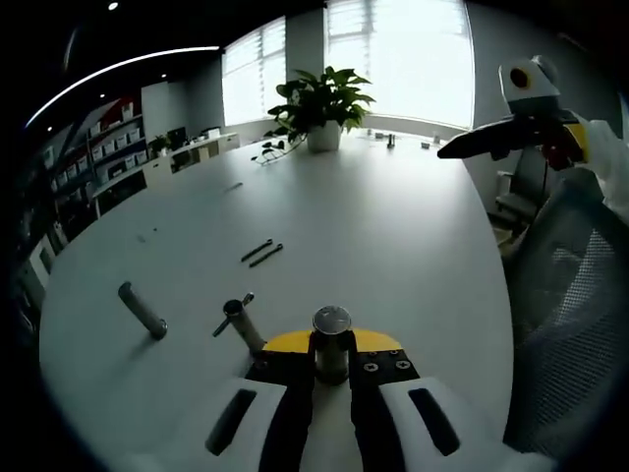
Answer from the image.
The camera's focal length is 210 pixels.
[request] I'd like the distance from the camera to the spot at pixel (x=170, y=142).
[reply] 223.1 cm
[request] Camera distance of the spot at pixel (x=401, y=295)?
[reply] 19.7 cm
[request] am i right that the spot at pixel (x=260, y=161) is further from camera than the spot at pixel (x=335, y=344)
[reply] Yes
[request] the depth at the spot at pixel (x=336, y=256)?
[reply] 25.2 cm
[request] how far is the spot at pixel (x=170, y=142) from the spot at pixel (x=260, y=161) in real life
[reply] 293.5 cm
